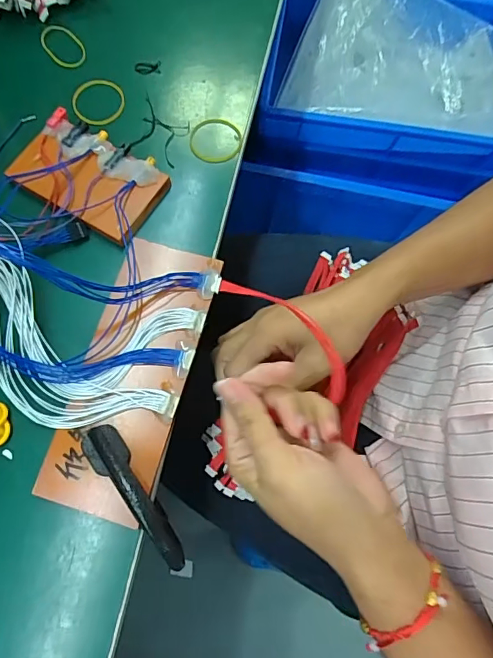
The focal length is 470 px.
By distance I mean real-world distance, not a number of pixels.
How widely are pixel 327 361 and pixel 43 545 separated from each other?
234mm

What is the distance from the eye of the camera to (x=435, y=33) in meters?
0.790

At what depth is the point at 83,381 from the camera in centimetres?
31.3

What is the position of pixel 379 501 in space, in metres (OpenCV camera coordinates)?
(0.078, 0.105, 0.298)

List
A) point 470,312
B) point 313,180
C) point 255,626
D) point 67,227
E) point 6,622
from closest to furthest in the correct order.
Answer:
point 6,622
point 67,227
point 470,312
point 313,180
point 255,626

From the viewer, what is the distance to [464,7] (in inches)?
31.25

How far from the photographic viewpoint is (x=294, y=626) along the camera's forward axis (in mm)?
983

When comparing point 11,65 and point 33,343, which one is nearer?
point 33,343

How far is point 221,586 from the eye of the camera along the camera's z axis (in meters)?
0.968

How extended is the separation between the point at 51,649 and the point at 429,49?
923 mm

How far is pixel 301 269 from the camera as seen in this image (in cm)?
50.1

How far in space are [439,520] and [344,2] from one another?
73.0cm

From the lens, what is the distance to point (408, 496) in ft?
1.318

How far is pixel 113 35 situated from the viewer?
492 mm

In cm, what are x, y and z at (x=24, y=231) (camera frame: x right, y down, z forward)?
(-17.1, -7.5, 33.8)

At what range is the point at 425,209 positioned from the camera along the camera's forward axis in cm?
76.7

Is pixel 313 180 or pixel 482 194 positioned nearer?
pixel 482 194

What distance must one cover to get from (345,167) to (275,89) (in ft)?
0.600

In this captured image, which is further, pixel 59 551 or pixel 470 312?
pixel 470 312

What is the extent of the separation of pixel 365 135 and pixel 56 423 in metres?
0.653

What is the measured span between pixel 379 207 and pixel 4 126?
1.853 ft

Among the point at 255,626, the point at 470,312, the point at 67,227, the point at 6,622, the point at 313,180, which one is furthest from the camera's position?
the point at 255,626

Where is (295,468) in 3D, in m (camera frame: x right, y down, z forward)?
(0.026, 0.081, 0.278)
